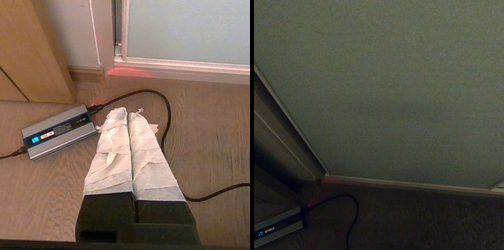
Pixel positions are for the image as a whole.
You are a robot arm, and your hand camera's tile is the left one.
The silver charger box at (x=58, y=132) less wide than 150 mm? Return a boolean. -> True
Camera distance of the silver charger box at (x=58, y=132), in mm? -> 717 mm.
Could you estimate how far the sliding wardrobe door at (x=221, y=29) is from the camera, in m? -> 0.603 m.
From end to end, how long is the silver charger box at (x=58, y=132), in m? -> 0.223 m.
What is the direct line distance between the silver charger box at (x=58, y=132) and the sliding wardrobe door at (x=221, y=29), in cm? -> 54.3 cm.
